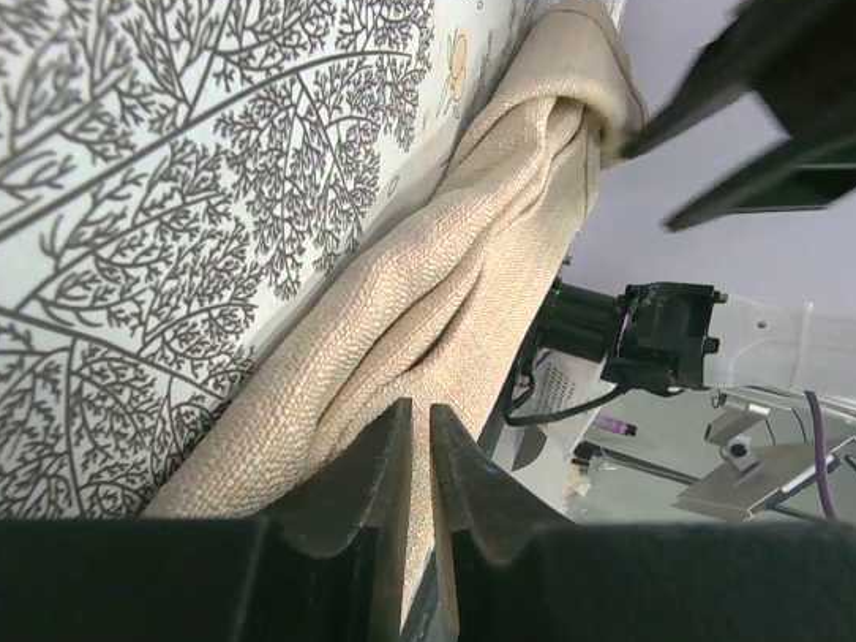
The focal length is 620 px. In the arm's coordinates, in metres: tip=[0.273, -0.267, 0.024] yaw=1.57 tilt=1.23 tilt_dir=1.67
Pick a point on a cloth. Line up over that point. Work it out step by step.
Cloth: at (427, 317)
Spot straight below the gripper: (417, 412)
Gap right in the image ≈ 0.003 m
Gap up in the image ≈ 0.029 m
Image right, in the arm's axes = (cos(yaw), sin(yaw)) = (cos(1.57), sin(1.57)) = (0.001, 1.000)
Image up, in the arm's axes = (-sin(yaw), cos(yaw)) = (-1.000, 0.001)
Move = gap right * image right + gap up * image up = 0.003 * (0.001, 1.000) + 0.029 * (-1.000, 0.001) = (-0.029, 0.003) m
Goal = tip + move = (0.273, -0.267) + (-0.029, 0.003) = (0.244, -0.264) m
Length of the move = sqrt((-0.029)^2 + 0.003^2) = 0.029 m
Lined up to begin with (within 0.02 m)? 0.029 >= 0.02, so no
